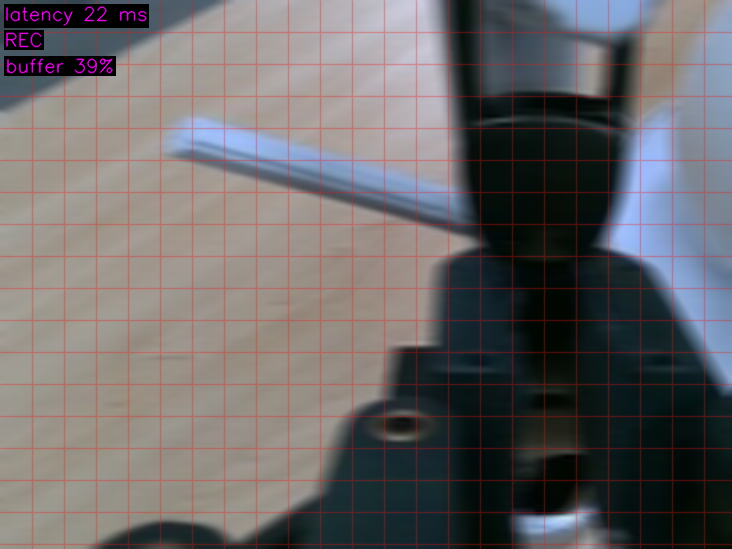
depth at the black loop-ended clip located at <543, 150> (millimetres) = 91
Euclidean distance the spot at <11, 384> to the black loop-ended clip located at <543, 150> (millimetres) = 264
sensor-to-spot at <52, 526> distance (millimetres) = 263
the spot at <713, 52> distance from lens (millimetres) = 201
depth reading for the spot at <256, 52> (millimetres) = 384
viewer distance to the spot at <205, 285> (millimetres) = 307
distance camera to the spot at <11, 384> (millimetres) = 298
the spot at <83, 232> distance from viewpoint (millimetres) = 335
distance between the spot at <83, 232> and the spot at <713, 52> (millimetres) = 262
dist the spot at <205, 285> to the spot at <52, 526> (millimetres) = 100
